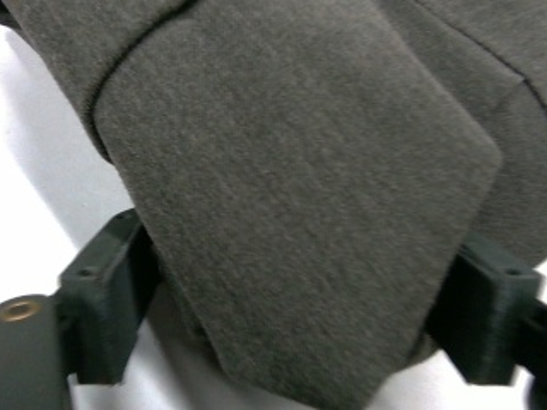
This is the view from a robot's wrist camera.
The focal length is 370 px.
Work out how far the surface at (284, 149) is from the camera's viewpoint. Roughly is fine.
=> 69 mm.
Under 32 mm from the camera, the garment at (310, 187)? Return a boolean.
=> False
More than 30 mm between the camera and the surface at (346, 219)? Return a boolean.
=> True
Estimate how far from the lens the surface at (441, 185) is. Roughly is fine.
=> 69 mm.
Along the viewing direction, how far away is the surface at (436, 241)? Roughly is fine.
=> 69 mm.
